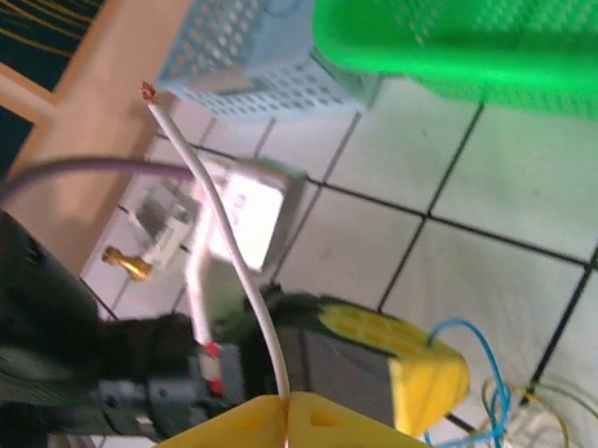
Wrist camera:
Quick one: the point at (207, 260) or the point at (353, 93), which is farther out from the camera?
The point at (353, 93) is farther.
How far away from the viewer does the point at (218, 253) sit? Report lengths in metres.
0.189 m from the camera.
How far back from the lens is the point at (66, 376)? Report lengths in metres.
It's 0.198 m away.
